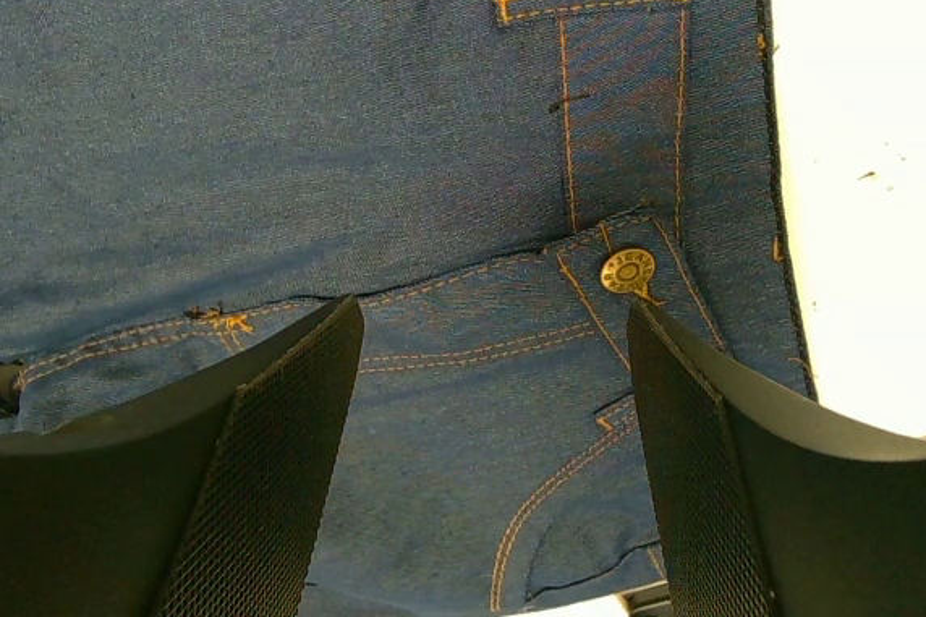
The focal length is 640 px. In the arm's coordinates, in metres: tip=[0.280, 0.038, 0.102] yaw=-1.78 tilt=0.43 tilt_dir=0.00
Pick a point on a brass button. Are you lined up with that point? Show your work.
Brass button: pixel (628, 271)
Going straight down, the gripper lands at: (524, 180)
Offset right in the picture ≈ 0.039 m
Offset up in the picture ≈ -0.032 m
Picture right, in the arm's axes = (cos(yaw), sin(yaw)) = (cos(-1.78), sin(-1.78)) = (-0.208, -0.978)
Picture up, in the arm's axes = (-sin(yaw), cos(yaw)) = (0.978, -0.208)
Move = offset right · picture right + offset up · picture up = 0.039 · (-0.208, -0.978) + (-0.032) · (0.978, -0.208) = (-0.039, -0.031) m
Target = tip + move = (0.280, 0.038) + (-0.039, -0.031) = (0.241, 0.007) m
Distance to move = √((-0.039)² + (-0.031)²) = 0.050 m
Lined up (within 0.02 m)? 0.050 ≥ 0.02, so no
